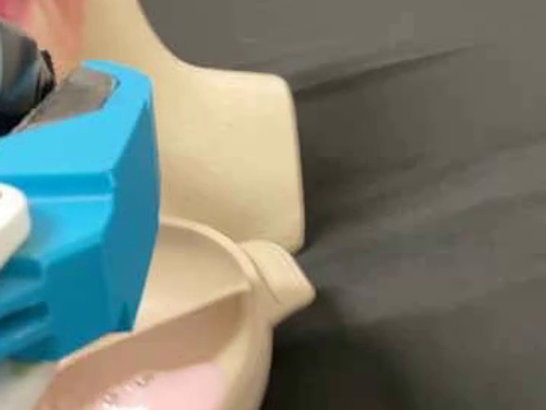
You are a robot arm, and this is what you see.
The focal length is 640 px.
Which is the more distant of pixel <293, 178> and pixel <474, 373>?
In terms of distance to the camera, between pixel <293, 178> and pixel <474, 373> the larger belongs to pixel <293, 178>.
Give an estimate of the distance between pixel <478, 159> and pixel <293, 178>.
The actual distance between pixel <478, 159> and pixel <293, 178> is close to 0.116 m.
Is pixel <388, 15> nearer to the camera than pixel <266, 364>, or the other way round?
Looking at pixel <266, 364> and pixel <388, 15>, the camera sits closer to pixel <266, 364>.
